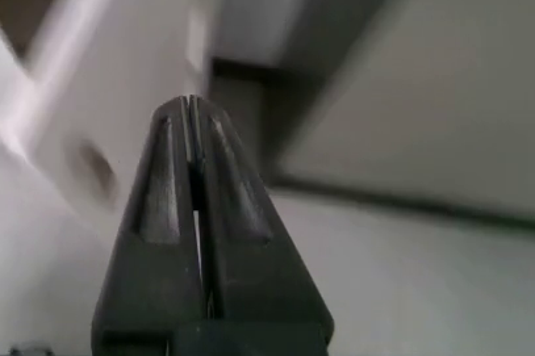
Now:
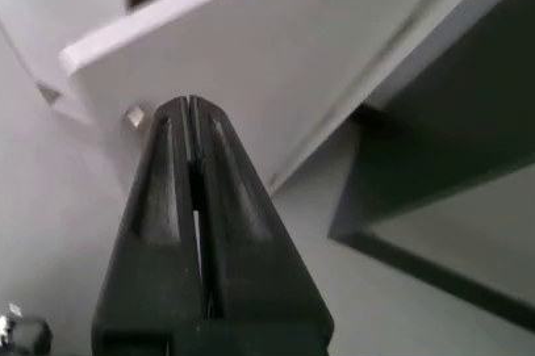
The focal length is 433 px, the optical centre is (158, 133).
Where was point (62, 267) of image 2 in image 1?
[18, 287]
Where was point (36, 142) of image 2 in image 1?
out of view
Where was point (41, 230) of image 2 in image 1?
out of view
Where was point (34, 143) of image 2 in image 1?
out of view
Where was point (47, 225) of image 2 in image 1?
out of view
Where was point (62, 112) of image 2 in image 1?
out of view
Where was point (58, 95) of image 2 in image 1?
out of view
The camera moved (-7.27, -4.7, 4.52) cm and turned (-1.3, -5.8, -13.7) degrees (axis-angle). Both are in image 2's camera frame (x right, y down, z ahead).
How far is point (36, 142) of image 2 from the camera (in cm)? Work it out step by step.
Match in image 1: out of view, so can't triangulate
Depth by eye ≈ 104.0 cm
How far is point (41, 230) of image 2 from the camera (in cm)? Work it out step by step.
Match in image 1: out of view, so can't triangulate
Depth by eye ≈ 98.5 cm
